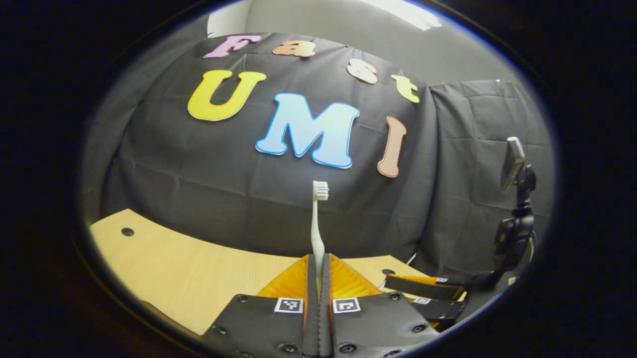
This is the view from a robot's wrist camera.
[INFO] camera range to the surface at (297, 144): 62.7 cm.
[INFO] the surface at (204, 257) vs the surface at (408, 153) closest: The surface at (204, 257).
[INFO] depth of the surface at (210, 86): 49.4 cm.
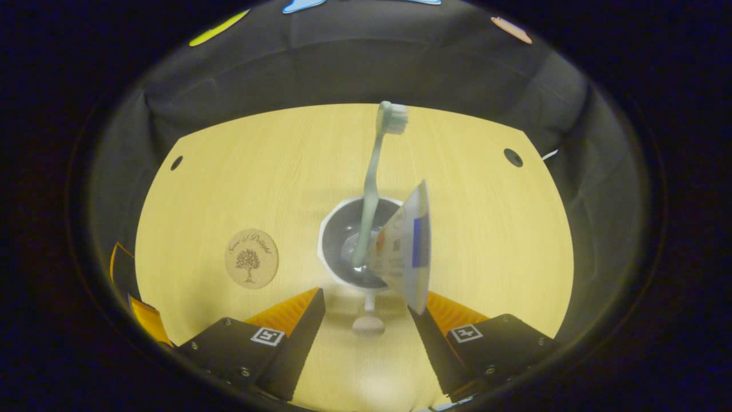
[INFO] camera range to the round cork coaster at (251, 258): 20.0 cm.
[INFO] the pale green toothbrush at (370, 185) vs the wooden desktop at (257, 171) closest: The pale green toothbrush.
[INFO] depth of the surface at (471, 155): 28.8 cm.
